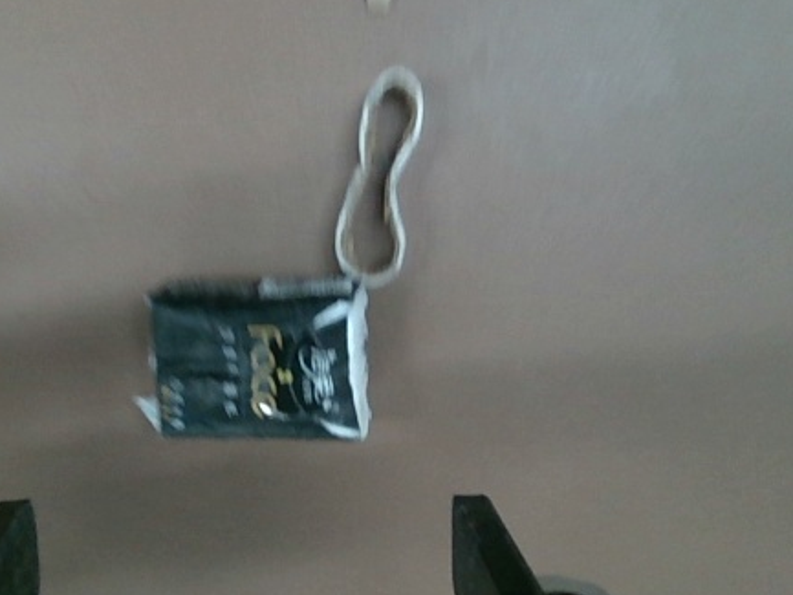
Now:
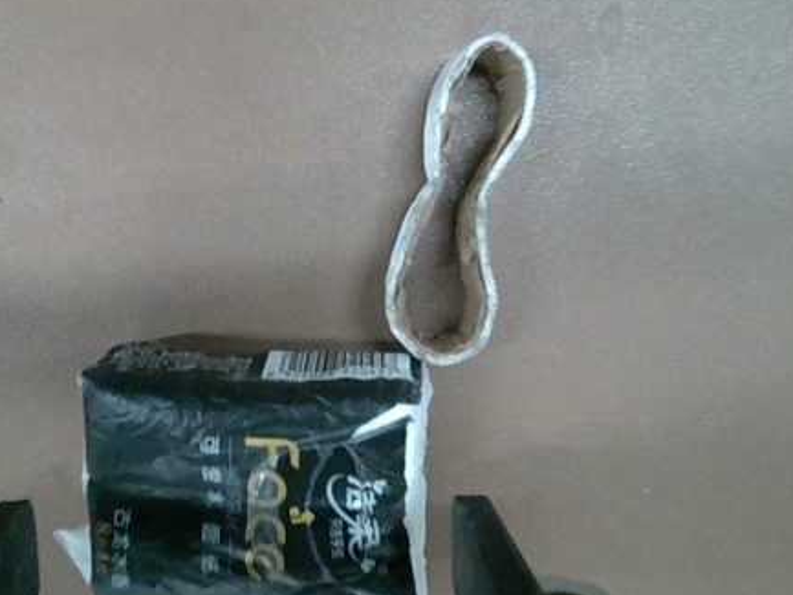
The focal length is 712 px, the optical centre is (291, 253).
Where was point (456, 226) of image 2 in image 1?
[383, 196]
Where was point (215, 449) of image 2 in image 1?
[230, 337]
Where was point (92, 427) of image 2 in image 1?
[157, 328]
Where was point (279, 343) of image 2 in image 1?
[269, 274]
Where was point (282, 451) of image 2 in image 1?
[271, 336]
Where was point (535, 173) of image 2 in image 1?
[435, 157]
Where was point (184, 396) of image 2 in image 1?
[211, 306]
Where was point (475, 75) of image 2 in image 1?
[392, 94]
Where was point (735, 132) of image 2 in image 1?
[565, 126]
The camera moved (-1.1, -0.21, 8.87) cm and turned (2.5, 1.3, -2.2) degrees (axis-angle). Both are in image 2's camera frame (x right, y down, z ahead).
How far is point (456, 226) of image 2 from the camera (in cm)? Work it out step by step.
Match in image 1: (383, 196)
Lens distortion: small
Without the rotation = (383, 196) rotated by (-2.5, -1.3, 2.2) degrees = (368, 231)
Disparity in x = 368 - 456 = -88 px
Pixels from centre = 368 - 291 = 77 px
Depth = (focal length · move right - pixels from centre · move ahead) / disparity = (712 · (-1.1) - 77 · 8.87) / (-88) = (-783.2 - 682.99) / (-88) = -1466.19 / (-88) = 16.7 cm
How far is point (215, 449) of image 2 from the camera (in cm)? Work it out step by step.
Match in image 1: (230, 337)
Lens distortion: small
Without the rotation = (230, 337) rotated by (-2.5, -1.3, 2.2) degrees = (209, 366)
Disparity in y = 366 - 449 = -83 px
Pixels from centre = 366 - 253 = 113 px
Depth = (focal length · move down - pixels from centre · move ahead) / disparity = (712 · (-0.21) - 113 · 8.87) / (-83) = (-149.52 - 1002.31) / (-83) = -1151.83 / (-83) = 13.9 cm
